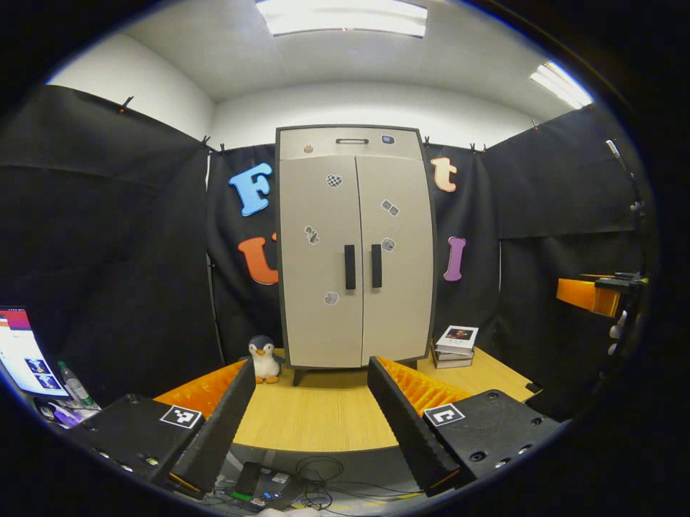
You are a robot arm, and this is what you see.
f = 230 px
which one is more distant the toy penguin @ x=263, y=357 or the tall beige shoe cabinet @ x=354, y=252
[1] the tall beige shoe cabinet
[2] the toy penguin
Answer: [2] the toy penguin
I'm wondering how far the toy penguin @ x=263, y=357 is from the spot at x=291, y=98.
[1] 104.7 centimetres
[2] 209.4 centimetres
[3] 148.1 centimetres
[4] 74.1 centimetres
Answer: [2] 209.4 centimetres
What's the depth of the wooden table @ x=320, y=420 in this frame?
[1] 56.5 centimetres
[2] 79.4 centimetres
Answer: [1] 56.5 centimetres
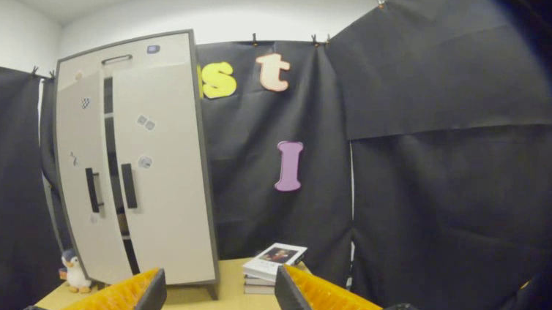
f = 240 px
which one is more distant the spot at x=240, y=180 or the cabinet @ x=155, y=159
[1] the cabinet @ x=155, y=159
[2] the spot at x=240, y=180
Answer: [2] the spot at x=240, y=180
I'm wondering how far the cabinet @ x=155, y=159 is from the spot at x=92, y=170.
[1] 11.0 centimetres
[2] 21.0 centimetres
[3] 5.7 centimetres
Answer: [2] 21.0 centimetres
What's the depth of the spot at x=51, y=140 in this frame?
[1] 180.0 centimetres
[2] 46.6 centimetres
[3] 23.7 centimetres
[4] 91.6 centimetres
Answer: [4] 91.6 centimetres
